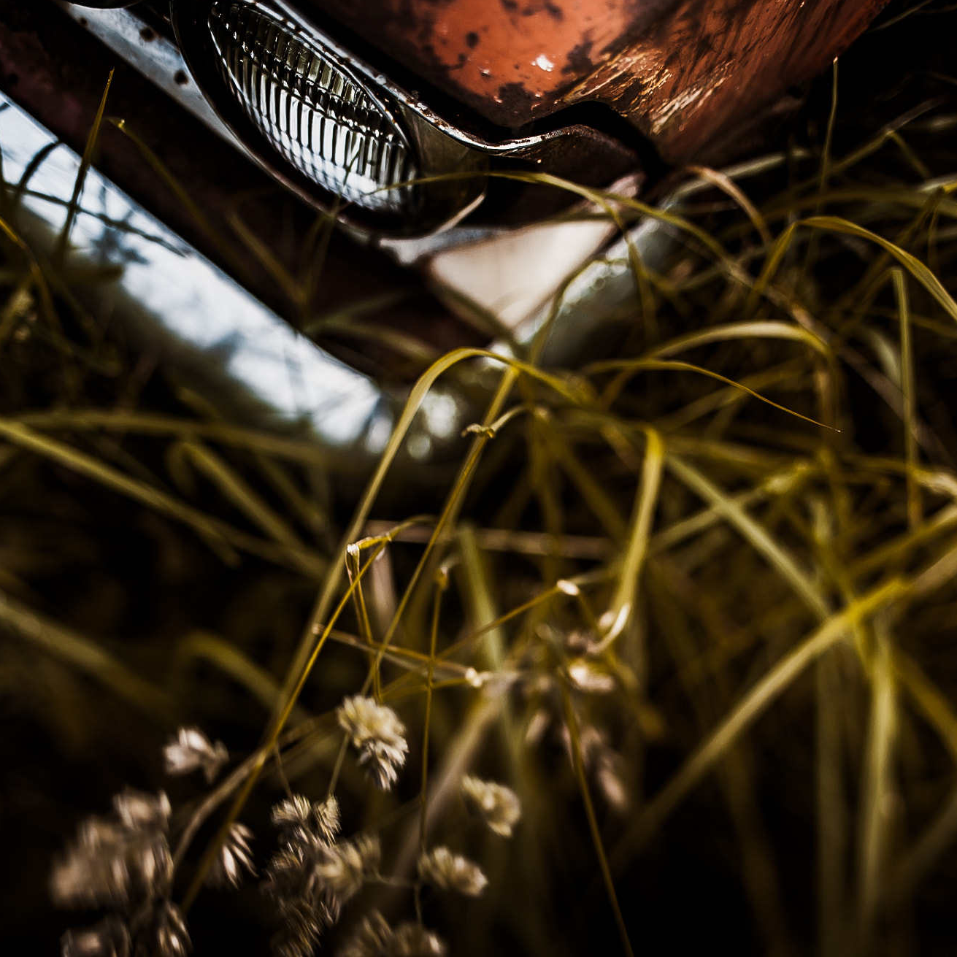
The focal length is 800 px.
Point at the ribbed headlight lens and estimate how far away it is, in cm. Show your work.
Location: (314, 109)
Opposite edges: (209, 3), (415, 212)
Size in pixels = √((415 − 209)² + (212 − 3)²) = 293 px
Real size ≈ 12.9 cm
Depth = focal length × real size / size in pixels = 800 × 12.9 / 293 = 35.2 cm
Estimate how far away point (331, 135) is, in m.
0.356
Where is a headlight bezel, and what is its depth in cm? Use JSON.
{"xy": [385, 100], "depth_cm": 33.5}
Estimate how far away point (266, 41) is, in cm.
33.5
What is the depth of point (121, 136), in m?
0.420
